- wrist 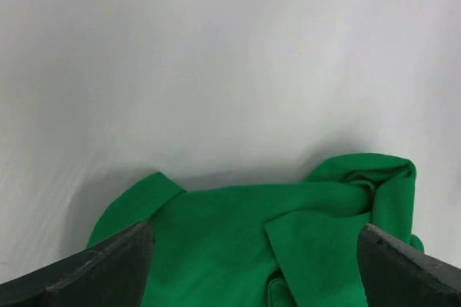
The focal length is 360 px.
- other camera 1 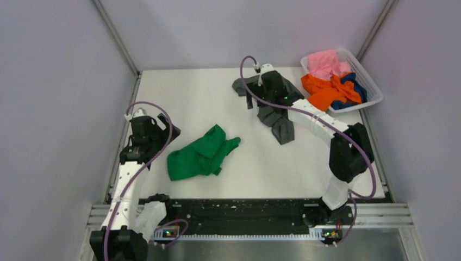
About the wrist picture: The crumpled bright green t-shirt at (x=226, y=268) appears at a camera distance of 24.7 cm.
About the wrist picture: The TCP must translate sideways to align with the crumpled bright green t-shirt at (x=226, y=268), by 1.8 cm to the left.
